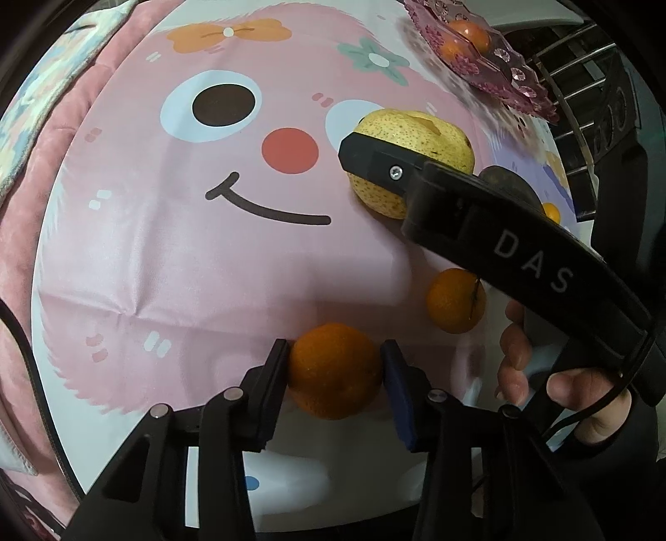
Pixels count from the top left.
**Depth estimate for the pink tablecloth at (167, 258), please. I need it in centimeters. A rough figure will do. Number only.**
11

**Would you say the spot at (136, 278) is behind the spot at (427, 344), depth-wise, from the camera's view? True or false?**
False

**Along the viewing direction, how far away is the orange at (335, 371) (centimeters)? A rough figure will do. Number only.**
10

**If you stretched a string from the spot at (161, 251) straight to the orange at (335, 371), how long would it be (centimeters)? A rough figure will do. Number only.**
10

